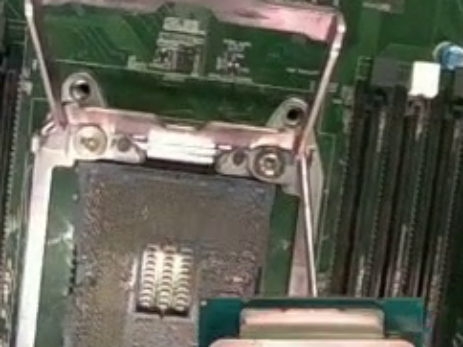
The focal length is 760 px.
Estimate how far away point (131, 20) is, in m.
0.199
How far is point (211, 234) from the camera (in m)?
0.201
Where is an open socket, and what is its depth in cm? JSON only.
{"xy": [165, 263], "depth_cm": 20.2}
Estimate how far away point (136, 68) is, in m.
0.200
